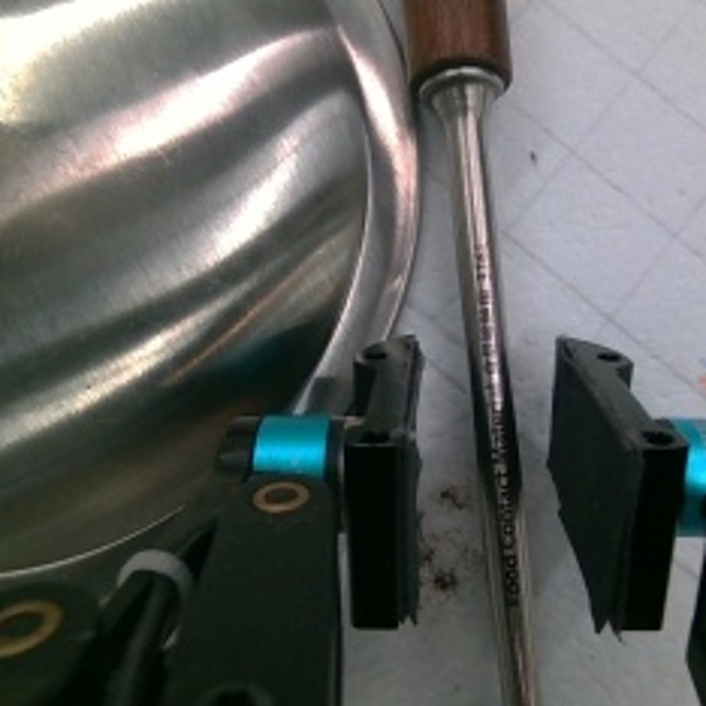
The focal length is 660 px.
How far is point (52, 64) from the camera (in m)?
0.110
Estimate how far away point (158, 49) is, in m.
0.112
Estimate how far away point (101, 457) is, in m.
0.107
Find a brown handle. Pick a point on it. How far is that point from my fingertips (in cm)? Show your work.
Where the fingertips would meet: at (478, 405), depth ≈ 11.4 cm
Brown handle: at (460, 37), depth ≈ 10.3 cm
Forward = object depth − fingertip depth = 10.3 − 11.4 = -1.1 cm
Right of the fingertips ≈ -0.4 cm
Down from the fingertips ≈ -5.9 cm
Straight-line distance = √(forward² + right² + down²) = √((-1.1)² + (-0.4)² + (-5.9)²) = 6.0 cm
